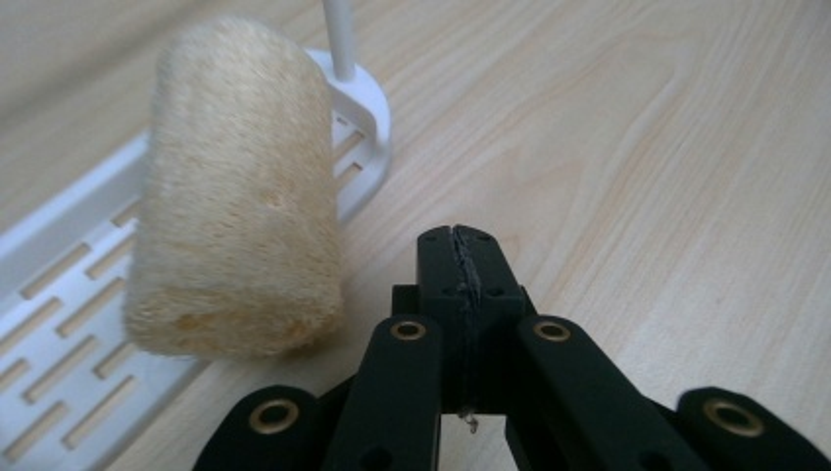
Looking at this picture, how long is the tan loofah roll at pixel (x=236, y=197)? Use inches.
Roughly 3.4 inches at its longest.
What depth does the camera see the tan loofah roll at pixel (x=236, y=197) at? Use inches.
Roughly 3.7 inches.
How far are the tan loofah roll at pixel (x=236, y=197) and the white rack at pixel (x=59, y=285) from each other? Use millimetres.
Roughly 82 millimetres in a straight line.
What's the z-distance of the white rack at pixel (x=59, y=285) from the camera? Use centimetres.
The camera is 13.0 centimetres from the white rack at pixel (x=59, y=285).
